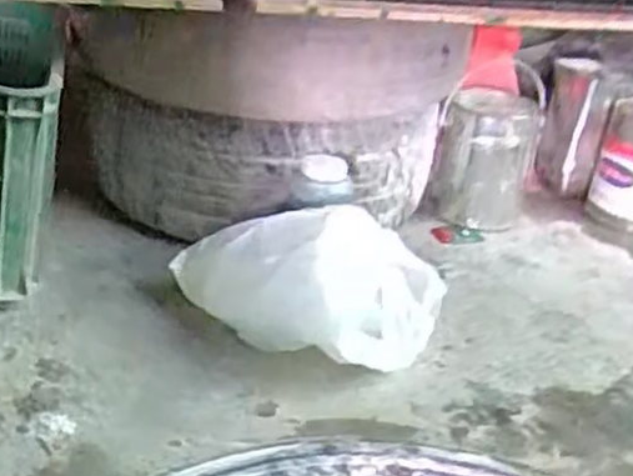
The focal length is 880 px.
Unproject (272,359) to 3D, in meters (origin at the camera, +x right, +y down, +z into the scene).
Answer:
(-0.056, 0.154, 1.116)

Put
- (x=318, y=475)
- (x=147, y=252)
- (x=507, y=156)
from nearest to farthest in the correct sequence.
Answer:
(x=318, y=475)
(x=147, y=252)
(x=507, y=156)

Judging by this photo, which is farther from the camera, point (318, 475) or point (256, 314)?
point (256, 314)

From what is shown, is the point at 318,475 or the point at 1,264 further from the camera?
the point at 1,264

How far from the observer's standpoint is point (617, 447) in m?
1.026

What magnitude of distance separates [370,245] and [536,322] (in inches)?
12.20

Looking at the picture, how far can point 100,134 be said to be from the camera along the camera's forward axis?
130.7 cm

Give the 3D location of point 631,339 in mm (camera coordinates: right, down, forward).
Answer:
(429, 139, 1238)

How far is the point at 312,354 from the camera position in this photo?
1108 mm

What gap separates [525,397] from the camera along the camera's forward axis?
3.599ft

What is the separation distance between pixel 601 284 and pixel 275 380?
1.884ft

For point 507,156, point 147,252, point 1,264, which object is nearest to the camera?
point 1,264

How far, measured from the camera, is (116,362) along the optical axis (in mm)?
1077

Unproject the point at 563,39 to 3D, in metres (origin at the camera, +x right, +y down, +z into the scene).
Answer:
(0.517, -0.416, 1.914)

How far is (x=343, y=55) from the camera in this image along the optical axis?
118.0 cm

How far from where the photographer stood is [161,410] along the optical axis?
3.273 ft

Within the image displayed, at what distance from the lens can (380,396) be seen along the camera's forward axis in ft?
3.473

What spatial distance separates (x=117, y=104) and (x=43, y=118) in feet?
0.861

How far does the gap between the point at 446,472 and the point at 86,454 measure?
440mm

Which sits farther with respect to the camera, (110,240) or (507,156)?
(507,156)

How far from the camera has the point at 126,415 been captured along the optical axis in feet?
3.241

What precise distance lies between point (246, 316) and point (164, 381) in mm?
144

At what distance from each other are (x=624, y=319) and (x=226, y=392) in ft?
1.962
